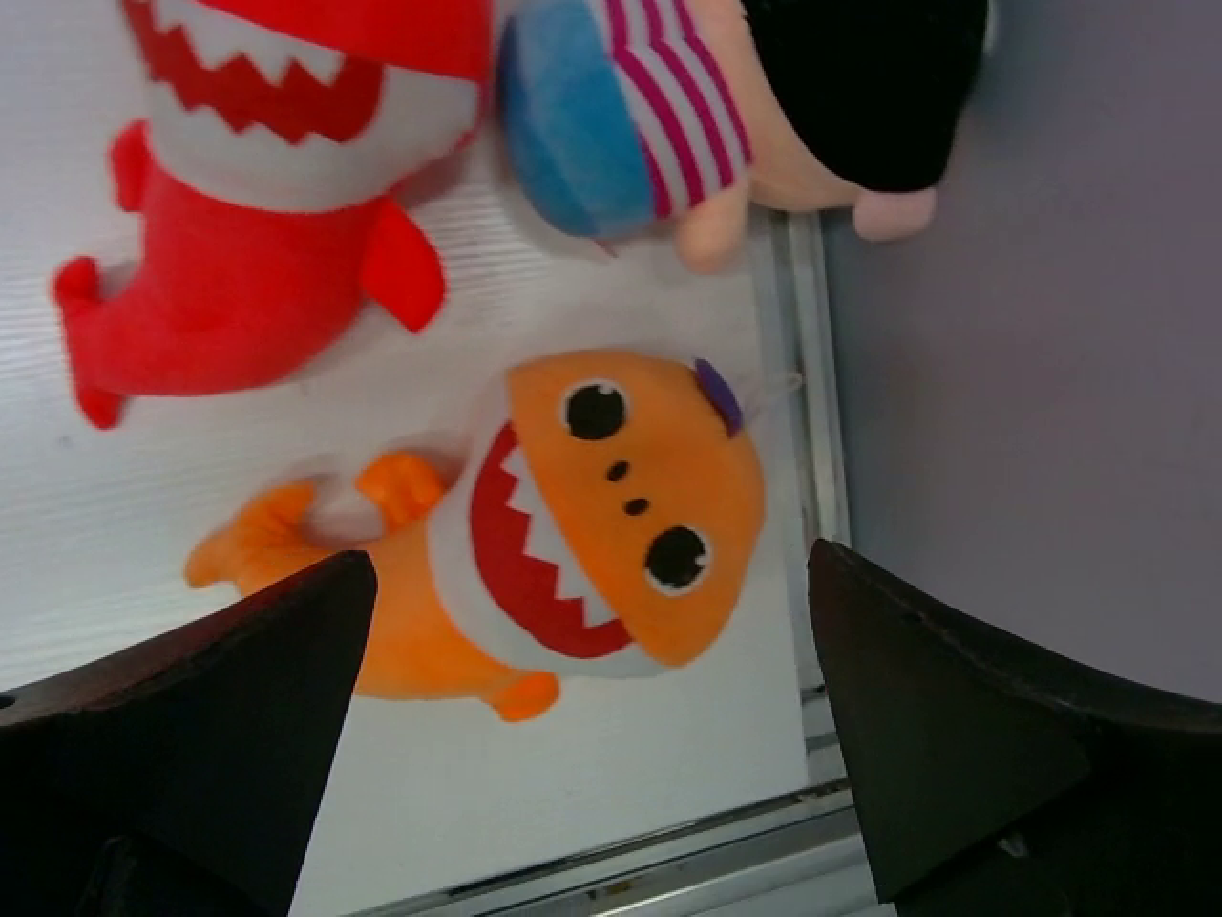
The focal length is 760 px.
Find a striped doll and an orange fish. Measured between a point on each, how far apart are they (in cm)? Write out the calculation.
Striped doll: pixel (625, 134), depth ≈ 23.7 cm
Orange fish: pixel (587, 549), depth ≈ 23.8 cm
Offset in the image plane ≈ 13.1 cm
Depth offset = 23.8 - 23.7 = 0.1 cm
Straight-line distance = √(offset in the image plane² + depth offset²) = √(13.1² + 0.1²) = 13.1 cm
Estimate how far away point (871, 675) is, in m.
0.111
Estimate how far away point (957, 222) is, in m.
0.271
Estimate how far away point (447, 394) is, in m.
0.313
